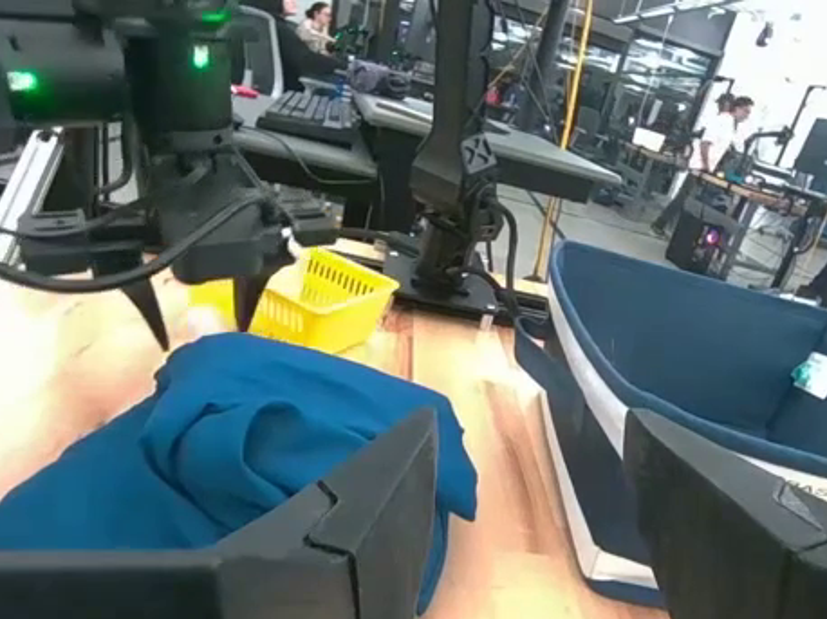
gripper lateral delta to the navy garment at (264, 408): 9.9 centimetres to the left
the navy garment distance from lens: 23.4 centimetres
